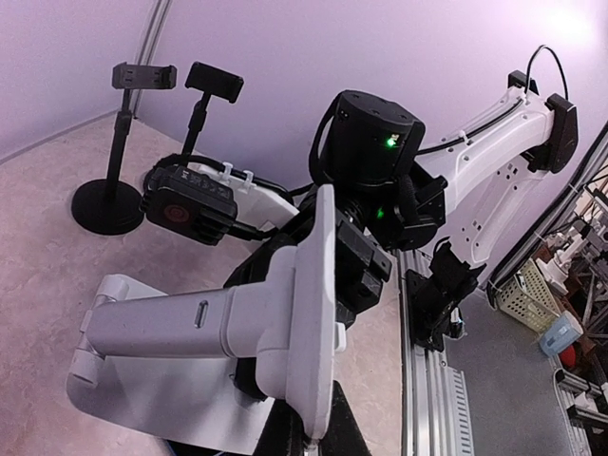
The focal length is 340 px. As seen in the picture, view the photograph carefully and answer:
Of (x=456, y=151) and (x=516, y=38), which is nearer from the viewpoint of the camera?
(x=456, y=151)

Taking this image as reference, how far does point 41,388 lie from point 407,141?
38.1cm

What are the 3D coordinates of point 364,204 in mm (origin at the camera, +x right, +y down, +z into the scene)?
(47, -19, 263)

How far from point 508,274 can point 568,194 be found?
0.253 m

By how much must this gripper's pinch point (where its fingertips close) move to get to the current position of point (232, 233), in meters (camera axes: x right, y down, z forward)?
(-0.049, -0.048, 0.120)

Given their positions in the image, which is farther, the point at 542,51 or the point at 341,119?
the point at 542,51

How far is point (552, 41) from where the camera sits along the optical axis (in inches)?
19.04

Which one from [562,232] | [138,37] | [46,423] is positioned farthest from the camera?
[562,232]

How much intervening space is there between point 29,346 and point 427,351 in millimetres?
556

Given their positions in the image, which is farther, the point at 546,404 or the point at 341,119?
the point at 546,404

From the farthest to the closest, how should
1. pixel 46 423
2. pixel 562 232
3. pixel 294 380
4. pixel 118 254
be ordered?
pixel 562 232, pixel 118 254, pixel 46 423, pixel 294 380

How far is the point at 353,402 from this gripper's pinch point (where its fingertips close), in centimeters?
33.2

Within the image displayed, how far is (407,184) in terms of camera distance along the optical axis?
257 mm

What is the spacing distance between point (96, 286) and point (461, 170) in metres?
0.407

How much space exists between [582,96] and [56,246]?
986 millimetres

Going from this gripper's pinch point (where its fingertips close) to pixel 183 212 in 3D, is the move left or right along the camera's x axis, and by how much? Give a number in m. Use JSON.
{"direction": "left", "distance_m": 0.071}

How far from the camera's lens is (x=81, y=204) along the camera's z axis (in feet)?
1.296

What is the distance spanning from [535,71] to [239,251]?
676 millimetres

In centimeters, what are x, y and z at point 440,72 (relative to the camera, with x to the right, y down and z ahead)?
(26.6, -30.7, 57.7)

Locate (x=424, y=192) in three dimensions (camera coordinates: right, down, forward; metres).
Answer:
(0.104, -0.032, 0.281)

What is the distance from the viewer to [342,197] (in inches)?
10.03

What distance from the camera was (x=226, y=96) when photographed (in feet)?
1.382

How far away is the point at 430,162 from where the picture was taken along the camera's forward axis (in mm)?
294

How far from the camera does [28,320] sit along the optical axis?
255mm

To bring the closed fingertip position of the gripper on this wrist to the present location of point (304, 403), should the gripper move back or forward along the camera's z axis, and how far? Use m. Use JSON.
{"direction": "back", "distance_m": 0.028}

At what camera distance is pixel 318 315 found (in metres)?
0.070

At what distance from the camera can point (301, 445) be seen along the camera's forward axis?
0.065m
